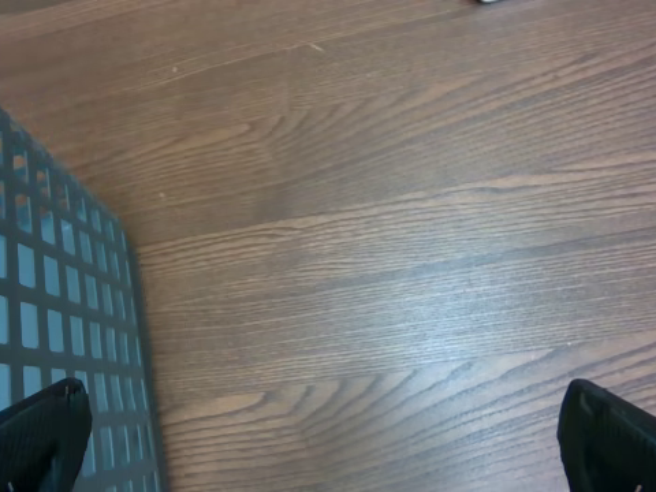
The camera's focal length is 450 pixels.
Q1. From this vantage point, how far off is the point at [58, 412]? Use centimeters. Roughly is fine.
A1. 8

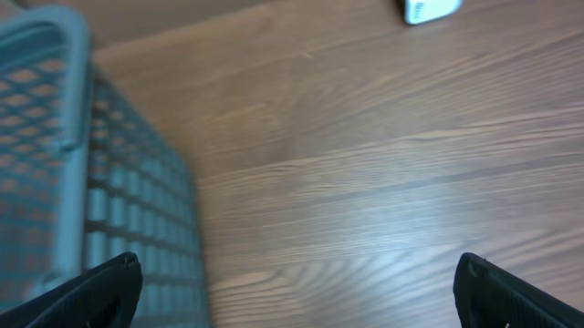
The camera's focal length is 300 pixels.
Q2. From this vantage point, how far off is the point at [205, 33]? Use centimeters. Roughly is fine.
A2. 63

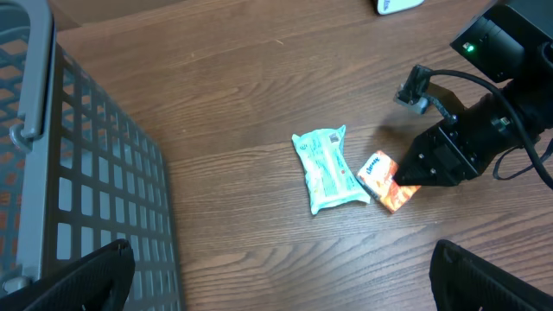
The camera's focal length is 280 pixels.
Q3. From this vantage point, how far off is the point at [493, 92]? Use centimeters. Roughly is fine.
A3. 27

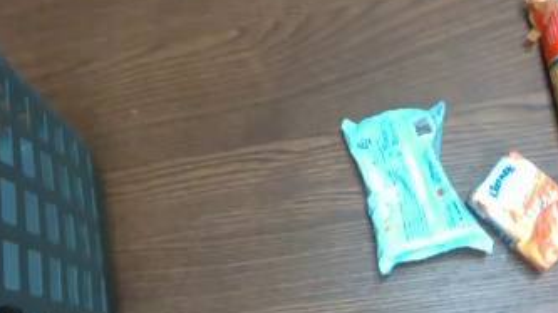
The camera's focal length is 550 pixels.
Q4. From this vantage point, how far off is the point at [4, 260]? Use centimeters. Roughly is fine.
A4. 29

